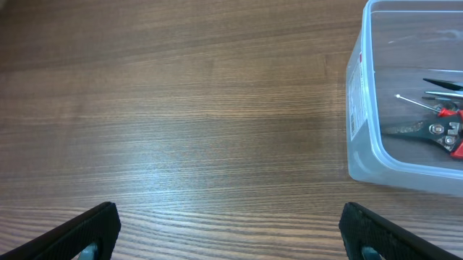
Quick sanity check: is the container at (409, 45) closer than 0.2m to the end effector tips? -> Nope
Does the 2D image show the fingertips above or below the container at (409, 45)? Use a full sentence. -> The fingertips appear below the container at (409, 45) in the 2D image.
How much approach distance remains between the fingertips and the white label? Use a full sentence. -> The approach depth from the fingertips to the white label is about 0.156m.
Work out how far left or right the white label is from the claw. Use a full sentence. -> Lining my fingers up with the white label takes a sideways move of 0.130m right.
